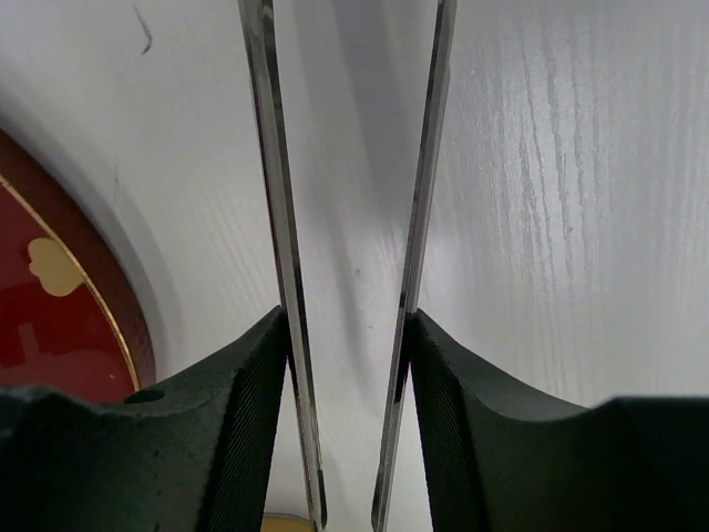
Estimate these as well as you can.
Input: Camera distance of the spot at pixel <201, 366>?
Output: about 0.094 m
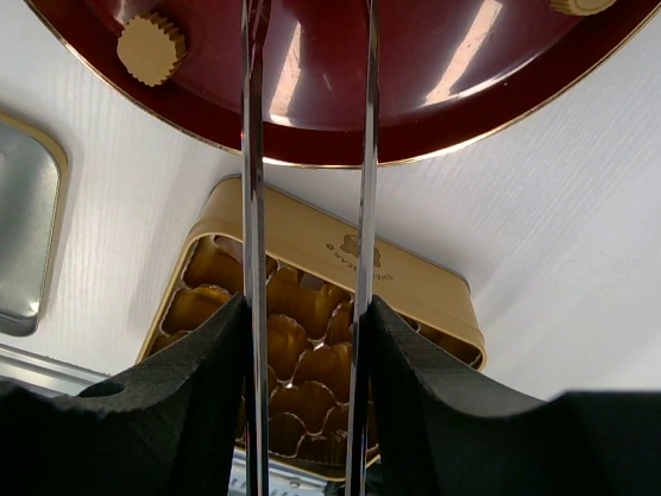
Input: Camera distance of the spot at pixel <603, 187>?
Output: about 0.261 m
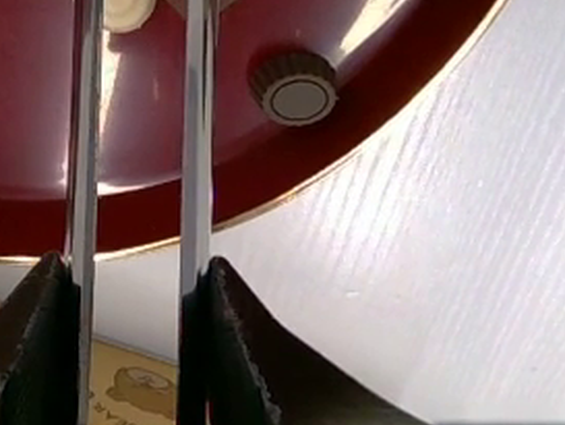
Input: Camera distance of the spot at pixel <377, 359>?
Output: about 0.300 m
